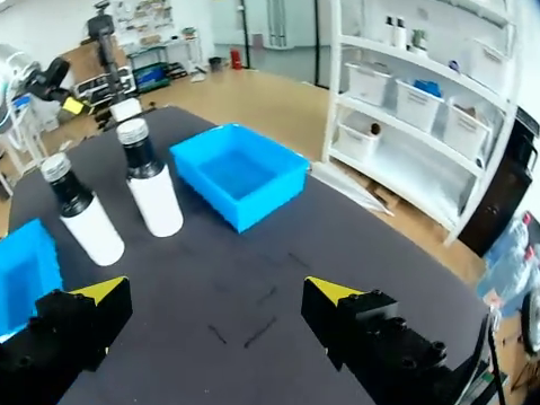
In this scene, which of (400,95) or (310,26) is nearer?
(400,95)

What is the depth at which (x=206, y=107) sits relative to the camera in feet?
8.769

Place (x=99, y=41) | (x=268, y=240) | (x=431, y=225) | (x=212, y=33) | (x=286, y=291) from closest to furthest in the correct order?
1. (x=286, y=291)
2. (x=268, y=240)
3. (x=431, y=225)
4. (x=99, y=41)
5. (x=212, y=33)

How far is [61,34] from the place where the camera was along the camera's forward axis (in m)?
1.926

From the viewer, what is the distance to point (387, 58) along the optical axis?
1370 mm

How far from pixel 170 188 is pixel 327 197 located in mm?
287

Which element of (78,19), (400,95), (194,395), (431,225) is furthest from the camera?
(78,19)

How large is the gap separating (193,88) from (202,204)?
3460mm

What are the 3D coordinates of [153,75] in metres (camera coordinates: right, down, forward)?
(-1.897, -2.211, 3.306)

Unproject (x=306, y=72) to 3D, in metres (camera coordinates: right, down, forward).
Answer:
(0.652, -2.044, 3.390)

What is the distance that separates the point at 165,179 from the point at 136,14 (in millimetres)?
4664

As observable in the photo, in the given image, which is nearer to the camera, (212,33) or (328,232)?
(328,232)

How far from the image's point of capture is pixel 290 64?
3.485m

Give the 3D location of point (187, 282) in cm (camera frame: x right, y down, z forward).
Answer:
(-11.6, 11.8, 31.9)

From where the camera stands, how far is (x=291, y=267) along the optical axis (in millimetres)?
349

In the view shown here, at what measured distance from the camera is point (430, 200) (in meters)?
1.329

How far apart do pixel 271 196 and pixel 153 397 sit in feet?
1.132

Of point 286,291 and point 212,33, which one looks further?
point 212,33

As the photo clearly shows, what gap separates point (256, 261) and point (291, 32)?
12.801 feet

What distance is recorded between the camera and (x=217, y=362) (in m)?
0.243

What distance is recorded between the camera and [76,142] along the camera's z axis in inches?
83.73

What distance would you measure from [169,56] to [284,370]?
4.945 metres

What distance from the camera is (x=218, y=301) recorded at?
0.304 metres
